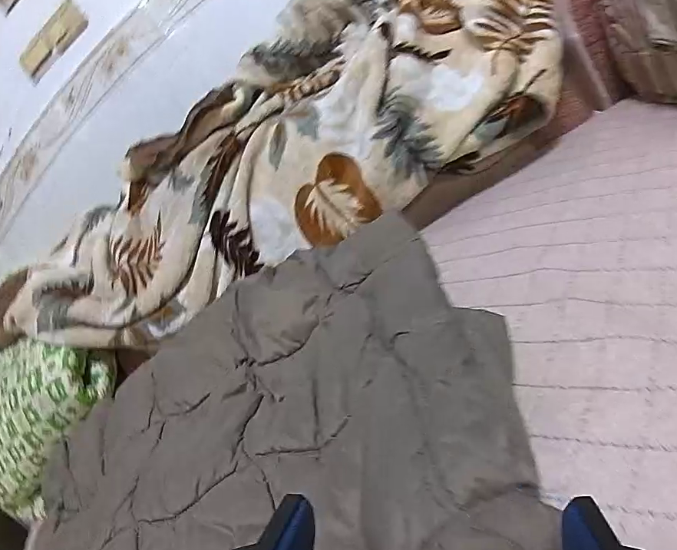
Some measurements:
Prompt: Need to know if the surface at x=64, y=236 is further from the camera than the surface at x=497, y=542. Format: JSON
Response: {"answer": true}

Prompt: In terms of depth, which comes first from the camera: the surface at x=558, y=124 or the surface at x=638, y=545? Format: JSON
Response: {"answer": "surface at x=638, y=545"}

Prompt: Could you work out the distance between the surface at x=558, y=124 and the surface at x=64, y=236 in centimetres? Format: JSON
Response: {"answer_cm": 88.6}

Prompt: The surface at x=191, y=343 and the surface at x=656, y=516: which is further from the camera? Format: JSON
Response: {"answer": "surface at x=191, y=343"}

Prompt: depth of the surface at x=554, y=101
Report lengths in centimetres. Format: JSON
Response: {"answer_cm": 48.1}

